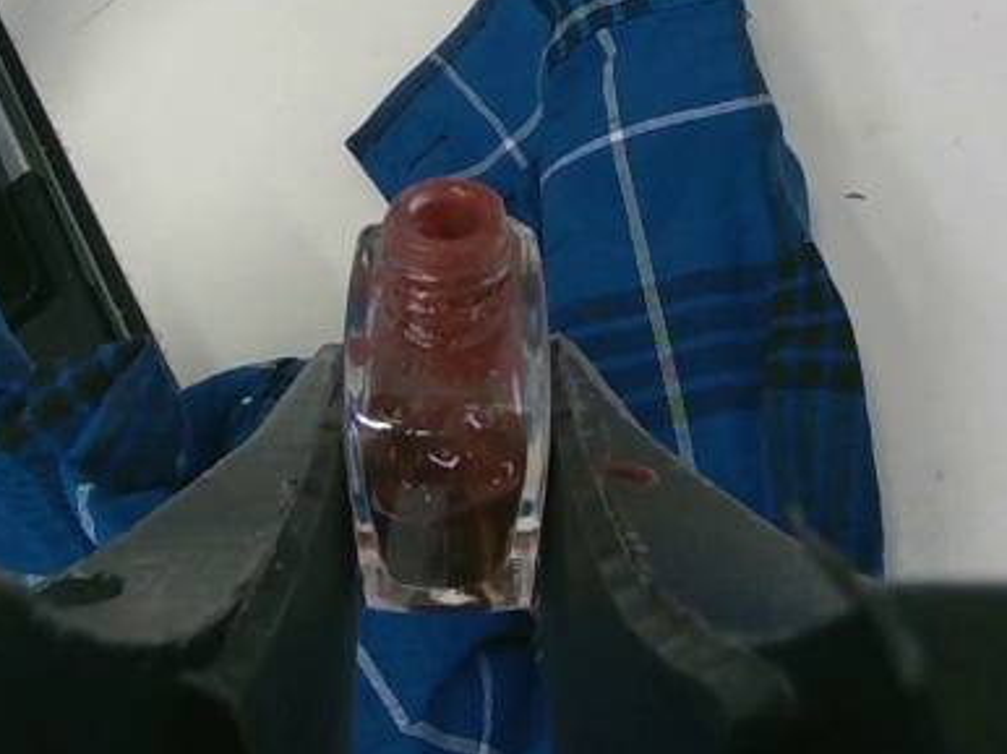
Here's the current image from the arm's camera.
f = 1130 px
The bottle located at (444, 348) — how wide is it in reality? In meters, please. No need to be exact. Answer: I'd estimate 0.02 m.
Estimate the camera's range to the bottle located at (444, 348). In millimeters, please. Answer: 111 mm from the camera.
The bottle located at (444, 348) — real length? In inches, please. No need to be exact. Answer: That's around 2 in.
